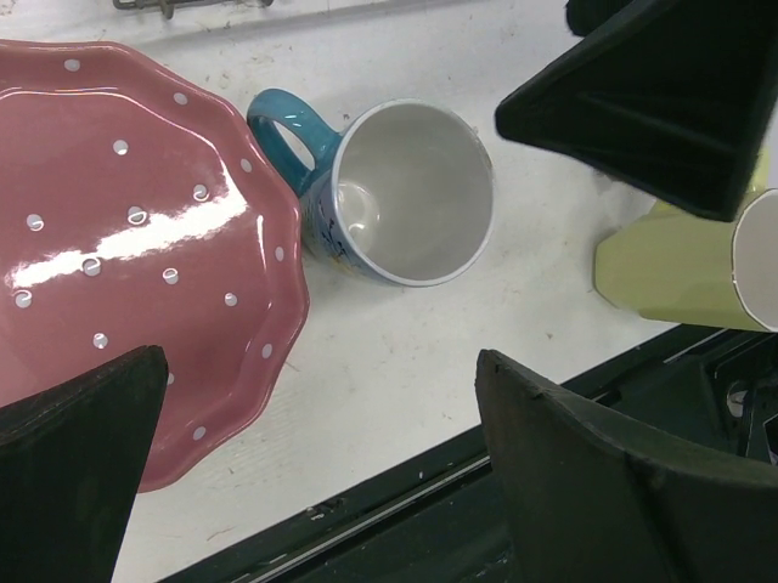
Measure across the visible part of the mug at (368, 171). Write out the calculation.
Actual span ≈ 7.2 cm
Endpoints: (361, 274), (374, 106)
Span in the image = √((374 - 361)² + (274 - 106)²) = 169 px
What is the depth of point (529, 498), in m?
0.11
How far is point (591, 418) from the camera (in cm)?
9.2
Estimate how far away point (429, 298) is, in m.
0.35
